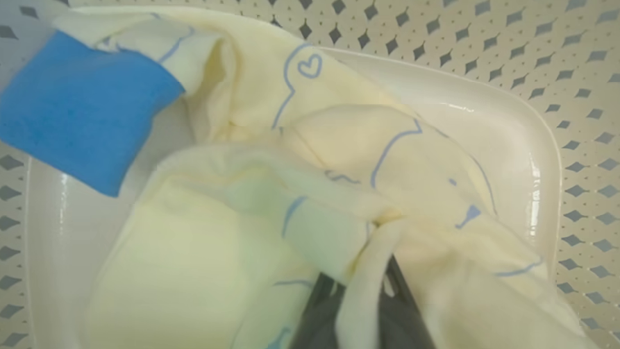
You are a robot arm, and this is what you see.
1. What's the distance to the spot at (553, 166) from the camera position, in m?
0.165m
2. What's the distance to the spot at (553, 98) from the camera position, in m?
0.154m
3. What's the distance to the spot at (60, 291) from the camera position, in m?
0.163m
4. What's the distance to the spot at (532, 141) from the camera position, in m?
0.167m
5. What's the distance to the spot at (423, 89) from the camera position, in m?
0.163m
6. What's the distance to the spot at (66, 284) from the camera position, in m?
0.164m
